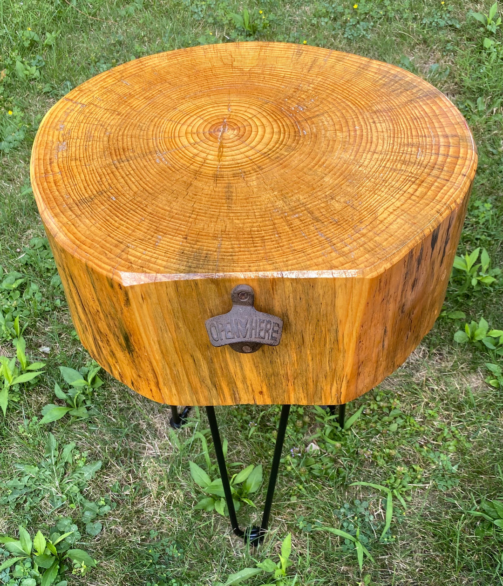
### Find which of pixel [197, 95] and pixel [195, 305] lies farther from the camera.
Pixel [197, 95].

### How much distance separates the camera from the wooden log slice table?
752mm.

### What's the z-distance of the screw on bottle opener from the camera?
707mm.

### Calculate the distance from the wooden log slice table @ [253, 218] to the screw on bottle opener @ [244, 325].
110mm.

